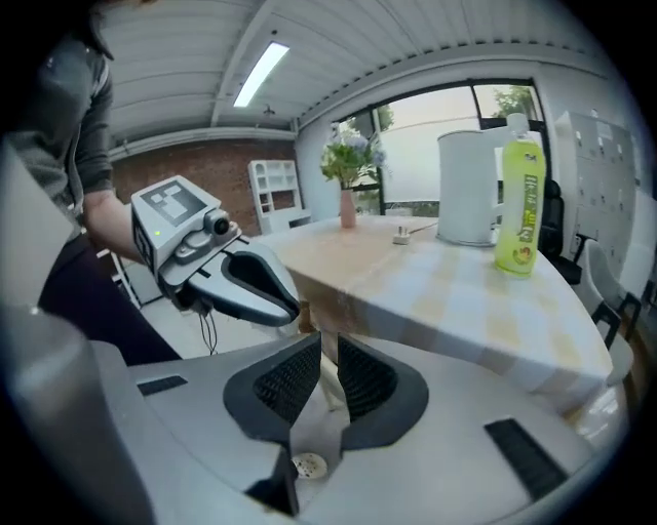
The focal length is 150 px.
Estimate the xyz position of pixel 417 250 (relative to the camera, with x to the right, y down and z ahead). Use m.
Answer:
(0.167, -0.019, 0.267)

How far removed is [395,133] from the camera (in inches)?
77.34

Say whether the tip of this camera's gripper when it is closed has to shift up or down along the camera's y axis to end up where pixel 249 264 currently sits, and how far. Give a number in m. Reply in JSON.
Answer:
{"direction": "up", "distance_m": 0.049}

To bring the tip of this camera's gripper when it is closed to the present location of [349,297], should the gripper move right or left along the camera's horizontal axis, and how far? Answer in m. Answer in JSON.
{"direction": "right", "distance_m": 0.033}

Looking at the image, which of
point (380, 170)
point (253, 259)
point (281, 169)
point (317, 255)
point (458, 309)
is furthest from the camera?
point (281, 169)

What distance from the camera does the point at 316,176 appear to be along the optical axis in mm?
3167

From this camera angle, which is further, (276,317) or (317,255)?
(317,255)

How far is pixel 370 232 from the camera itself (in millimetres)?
432

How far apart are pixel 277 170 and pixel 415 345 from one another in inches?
144.14

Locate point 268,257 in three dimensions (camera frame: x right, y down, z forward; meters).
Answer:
(-0.073, -0.003, 0.179)

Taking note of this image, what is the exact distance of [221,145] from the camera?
221.3 centimetres

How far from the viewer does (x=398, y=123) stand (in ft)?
6.085

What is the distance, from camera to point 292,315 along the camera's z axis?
14.3 cm

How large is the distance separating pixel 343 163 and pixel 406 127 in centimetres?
254.5

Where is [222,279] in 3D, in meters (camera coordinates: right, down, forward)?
(-0.099, 0.018, 0.127)

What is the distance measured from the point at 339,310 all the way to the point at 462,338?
5.92 inches

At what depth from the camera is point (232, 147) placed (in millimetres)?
2369

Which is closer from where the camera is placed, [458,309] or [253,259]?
[458,309]

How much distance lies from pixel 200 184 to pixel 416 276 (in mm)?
3473

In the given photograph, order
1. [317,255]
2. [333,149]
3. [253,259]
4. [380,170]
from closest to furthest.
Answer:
[253,259]
[317,255]
[333,149]
[380,170]

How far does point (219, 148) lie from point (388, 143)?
10.226ft

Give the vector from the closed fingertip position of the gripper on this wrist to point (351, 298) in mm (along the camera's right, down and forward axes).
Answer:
(35, -6, 77)

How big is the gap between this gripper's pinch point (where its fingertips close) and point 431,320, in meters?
0.100

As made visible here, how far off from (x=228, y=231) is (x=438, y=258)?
305 mm

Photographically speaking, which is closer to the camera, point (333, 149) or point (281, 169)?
point (333, 149)

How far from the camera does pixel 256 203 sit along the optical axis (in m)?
2.928

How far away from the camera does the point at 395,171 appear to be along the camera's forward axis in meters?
2.245
